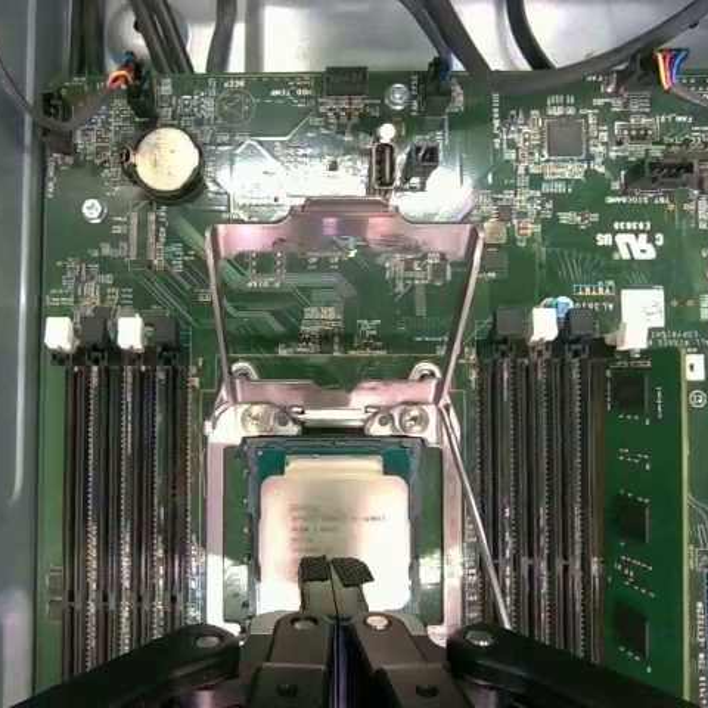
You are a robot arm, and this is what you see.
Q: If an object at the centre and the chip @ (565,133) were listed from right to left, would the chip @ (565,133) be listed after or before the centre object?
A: before
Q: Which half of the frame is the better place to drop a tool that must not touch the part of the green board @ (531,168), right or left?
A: left
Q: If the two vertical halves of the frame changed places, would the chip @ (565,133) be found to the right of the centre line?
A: no
